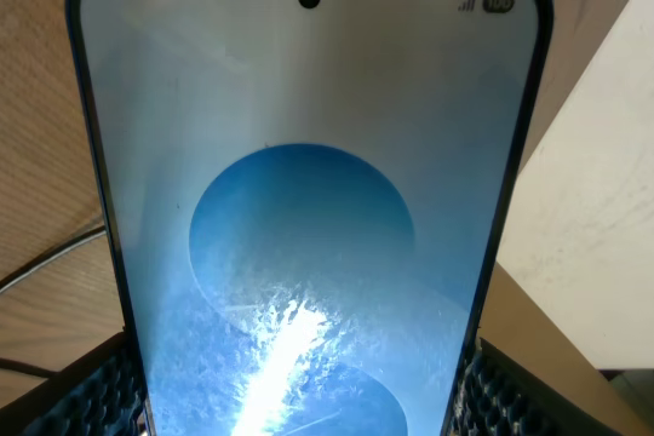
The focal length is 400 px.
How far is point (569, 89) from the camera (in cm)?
44.2
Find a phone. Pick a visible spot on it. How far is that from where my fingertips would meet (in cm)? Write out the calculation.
Where the fingertips would meet: at (302, 357), depth ≈ 9.5 cm
Phone: at (309, 122), depth ≈ 6.9 cm
Ahead = object depth - fingertip depth = 6.9 - 9.5 = -2.6 cm
Right of the fingertips ≈ 0.2 cm
Down from the fingertips ≈ -5.0 cm
Distance = sqrt(ahead^2 + right^2 + down^2) = sqrt((-2.6)^2 + 0.2^2 + (-5.0)^2) = 5.6 cm
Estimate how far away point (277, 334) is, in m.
0.084
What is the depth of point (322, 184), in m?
0.072
